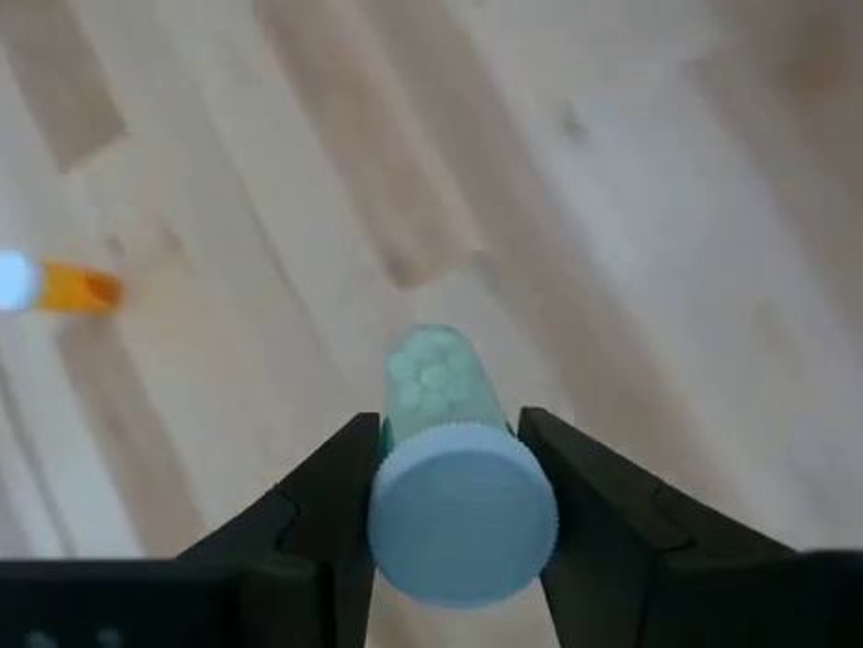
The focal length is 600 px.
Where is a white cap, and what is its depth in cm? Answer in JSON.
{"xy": [11, 273], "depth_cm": 24.8}
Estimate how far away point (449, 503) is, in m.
0.08
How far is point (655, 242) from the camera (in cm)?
24.8
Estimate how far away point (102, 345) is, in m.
0.31
